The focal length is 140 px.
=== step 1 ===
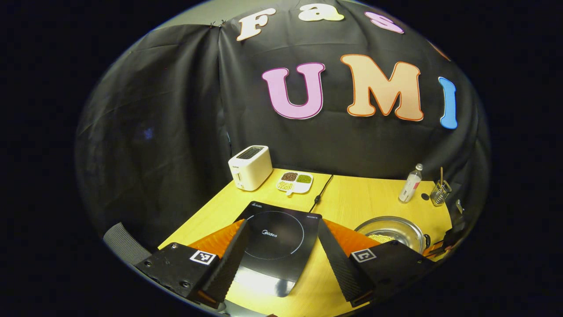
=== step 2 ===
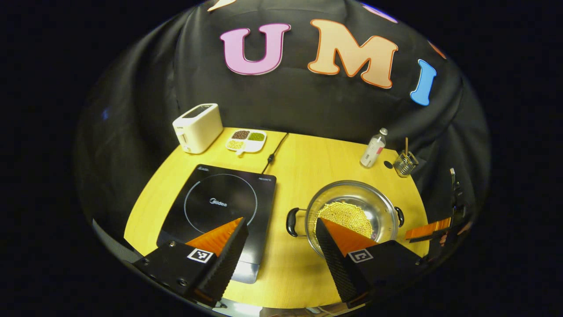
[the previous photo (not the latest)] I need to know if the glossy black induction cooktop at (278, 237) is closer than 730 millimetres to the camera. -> yes
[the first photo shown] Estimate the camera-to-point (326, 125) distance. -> 527 millimetres
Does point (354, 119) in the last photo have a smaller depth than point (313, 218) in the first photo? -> no
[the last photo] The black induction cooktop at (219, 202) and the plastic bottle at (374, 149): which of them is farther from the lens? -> the plastic bottle
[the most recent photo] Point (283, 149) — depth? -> 537 millimetres
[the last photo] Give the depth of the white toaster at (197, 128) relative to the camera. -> 401 millimetres
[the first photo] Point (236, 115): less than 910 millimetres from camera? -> yes
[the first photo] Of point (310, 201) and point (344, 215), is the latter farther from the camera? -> no
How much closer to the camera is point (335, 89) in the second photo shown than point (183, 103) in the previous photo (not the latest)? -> 65 millimetres
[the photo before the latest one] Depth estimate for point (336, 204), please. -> 475 millimetres
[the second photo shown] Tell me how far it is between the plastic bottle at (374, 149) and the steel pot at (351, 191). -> 208 millimetres
